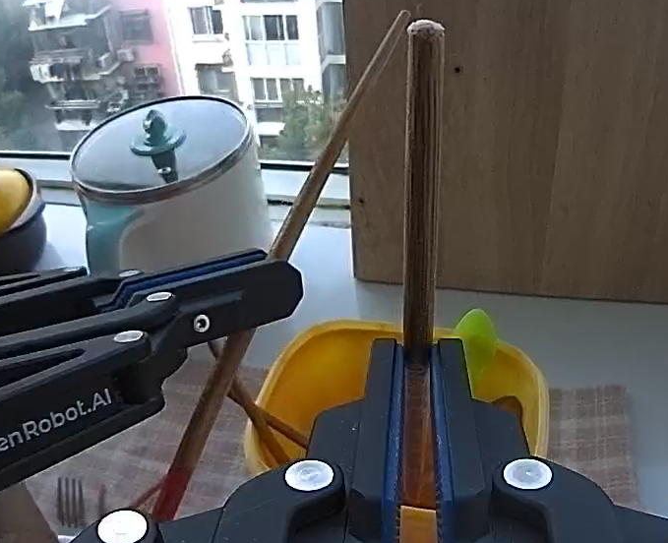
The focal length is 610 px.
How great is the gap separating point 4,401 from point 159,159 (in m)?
0.404

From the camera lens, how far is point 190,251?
48.9cm

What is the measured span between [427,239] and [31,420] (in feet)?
0.286

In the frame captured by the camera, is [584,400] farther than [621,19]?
Yes

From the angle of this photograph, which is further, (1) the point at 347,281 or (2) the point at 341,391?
(1) the point at 347,281

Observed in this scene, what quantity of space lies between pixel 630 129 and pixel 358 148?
8.81 inches

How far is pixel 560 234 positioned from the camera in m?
0.492

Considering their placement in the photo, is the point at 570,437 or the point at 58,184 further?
the point at 58,184

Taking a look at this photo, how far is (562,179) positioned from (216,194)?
28.0 cm

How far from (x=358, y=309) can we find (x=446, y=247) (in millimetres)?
96

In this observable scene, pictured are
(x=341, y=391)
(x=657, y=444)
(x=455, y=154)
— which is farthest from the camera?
(x=455, y=154)

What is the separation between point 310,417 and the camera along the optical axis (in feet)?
1.163

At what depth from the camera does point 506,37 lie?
1.360ft

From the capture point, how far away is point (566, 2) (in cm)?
38.6

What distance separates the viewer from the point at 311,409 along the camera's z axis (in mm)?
354

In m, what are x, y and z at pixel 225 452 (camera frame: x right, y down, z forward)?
(-0.084, 0.137, 0.440)

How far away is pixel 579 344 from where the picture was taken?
48.5 cm

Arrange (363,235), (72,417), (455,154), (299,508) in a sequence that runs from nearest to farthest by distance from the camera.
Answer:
(299,508), (72,417), (455,154), (363,235)

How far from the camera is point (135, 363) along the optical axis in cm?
12.8

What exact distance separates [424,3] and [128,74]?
39.3 cm

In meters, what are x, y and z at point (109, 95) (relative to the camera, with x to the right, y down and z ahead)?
(-0.279, -0.205, 0.682)

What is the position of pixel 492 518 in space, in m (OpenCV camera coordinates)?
(0.021, 0.035, 0.077)

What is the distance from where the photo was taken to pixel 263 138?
0.671 m
